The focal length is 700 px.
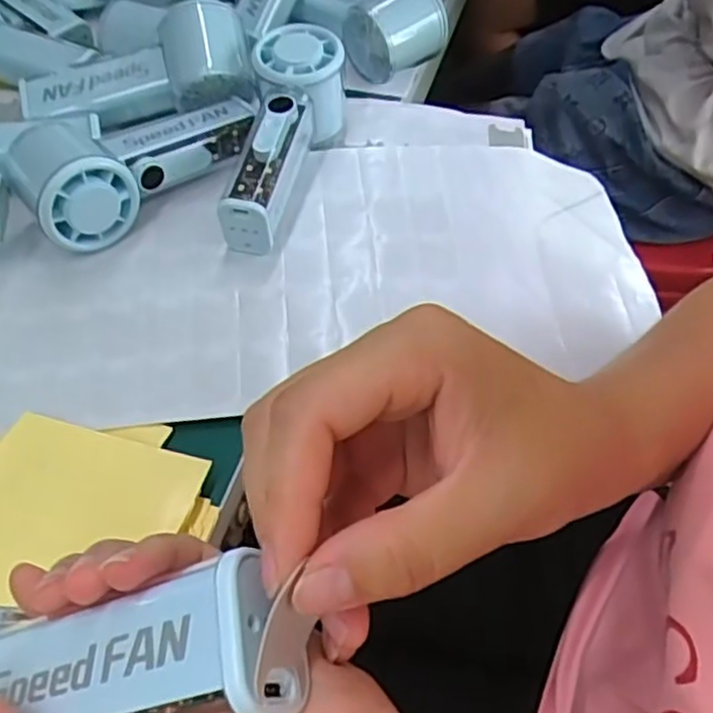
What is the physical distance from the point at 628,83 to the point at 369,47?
13.08 inches

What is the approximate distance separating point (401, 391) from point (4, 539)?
247mm

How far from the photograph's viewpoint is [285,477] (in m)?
0.168

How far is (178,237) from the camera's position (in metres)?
0.430

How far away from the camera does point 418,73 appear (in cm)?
54.5

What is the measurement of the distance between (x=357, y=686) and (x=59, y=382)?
0.868 feet

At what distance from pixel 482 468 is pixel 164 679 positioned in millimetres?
93

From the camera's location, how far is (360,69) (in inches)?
21.02

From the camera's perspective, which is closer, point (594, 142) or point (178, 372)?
point (178, 372)

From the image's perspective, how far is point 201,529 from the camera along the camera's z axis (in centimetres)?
33.0

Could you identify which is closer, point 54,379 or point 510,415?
point 510,415

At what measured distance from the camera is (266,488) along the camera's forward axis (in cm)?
17.0

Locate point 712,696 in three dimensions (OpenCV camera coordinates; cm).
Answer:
(11.4, 10.9, 22.5)

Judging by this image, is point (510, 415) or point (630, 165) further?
point (630, 165)

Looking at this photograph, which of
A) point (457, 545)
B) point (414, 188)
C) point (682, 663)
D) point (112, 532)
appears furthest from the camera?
point (414, 188)

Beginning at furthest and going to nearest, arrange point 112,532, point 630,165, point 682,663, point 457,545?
point 630,165, point 112,532, point 682,663, point 457,545

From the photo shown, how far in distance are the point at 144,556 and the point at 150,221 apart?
0.960 ft

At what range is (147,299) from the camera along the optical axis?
0.399 metres

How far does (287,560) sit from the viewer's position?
165 mm

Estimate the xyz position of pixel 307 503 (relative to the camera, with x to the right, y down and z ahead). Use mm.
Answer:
(-12, 35, 169)

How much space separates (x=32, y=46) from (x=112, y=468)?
0.361m

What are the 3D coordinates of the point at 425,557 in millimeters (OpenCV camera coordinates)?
(16, 48, 168)

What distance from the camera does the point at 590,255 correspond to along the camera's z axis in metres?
0.449
